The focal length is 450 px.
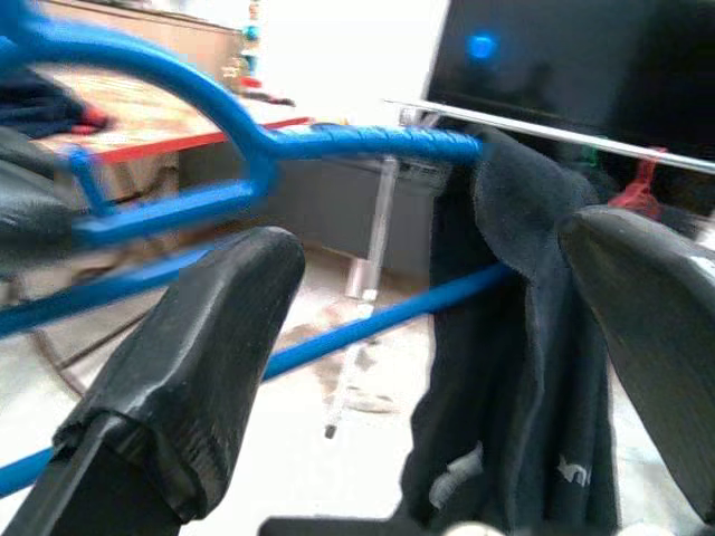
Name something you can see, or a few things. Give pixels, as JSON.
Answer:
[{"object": "garment", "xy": [514, 335]}]

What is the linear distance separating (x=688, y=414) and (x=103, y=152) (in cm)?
68.8

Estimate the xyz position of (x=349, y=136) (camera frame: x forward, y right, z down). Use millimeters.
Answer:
(131, -3, -36)

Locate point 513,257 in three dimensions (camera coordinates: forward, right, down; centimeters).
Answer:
(14.6, 5.1, -0.1)

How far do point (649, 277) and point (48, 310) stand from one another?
0.132m

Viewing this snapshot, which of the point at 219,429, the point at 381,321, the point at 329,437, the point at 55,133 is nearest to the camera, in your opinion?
the point at 219,429

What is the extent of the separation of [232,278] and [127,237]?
62 millimetres

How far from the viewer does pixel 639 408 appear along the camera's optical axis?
82 mm

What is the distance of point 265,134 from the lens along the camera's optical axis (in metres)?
0.121

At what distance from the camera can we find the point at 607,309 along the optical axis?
89 mm

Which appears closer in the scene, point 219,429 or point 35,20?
point 219,429

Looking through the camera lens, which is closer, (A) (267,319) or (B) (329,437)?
(A) (267,319)

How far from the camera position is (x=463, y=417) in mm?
172

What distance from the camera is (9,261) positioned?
94 mm

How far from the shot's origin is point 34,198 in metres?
0.092

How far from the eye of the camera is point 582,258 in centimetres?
9.6

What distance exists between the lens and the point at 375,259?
1039mm
